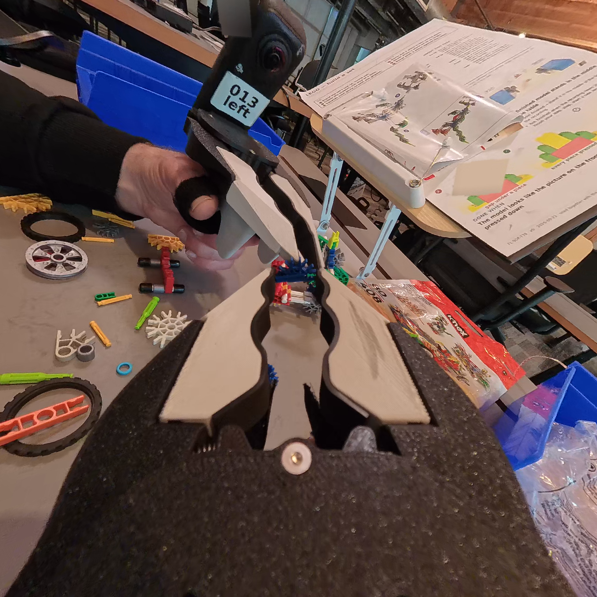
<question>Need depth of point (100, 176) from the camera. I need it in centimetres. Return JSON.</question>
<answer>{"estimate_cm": 23.8}</answer>
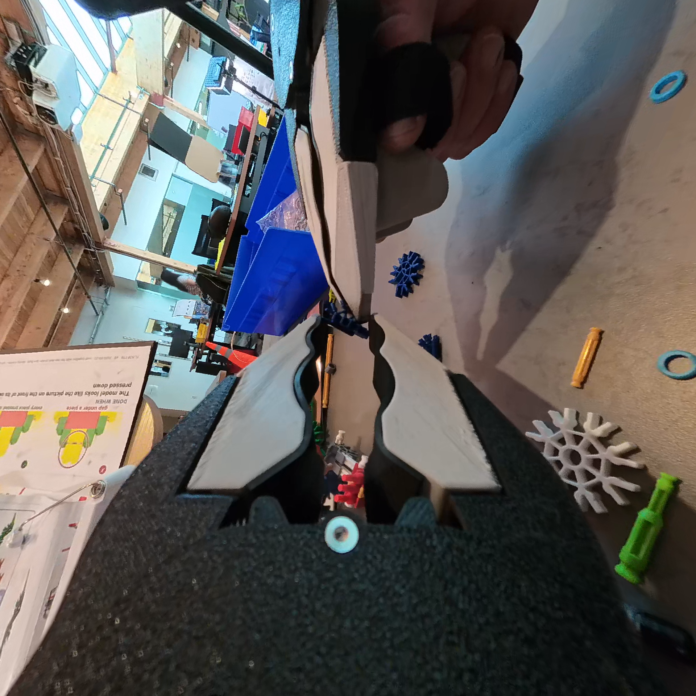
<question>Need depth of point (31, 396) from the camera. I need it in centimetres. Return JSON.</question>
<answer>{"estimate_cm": 27.5}</answer>
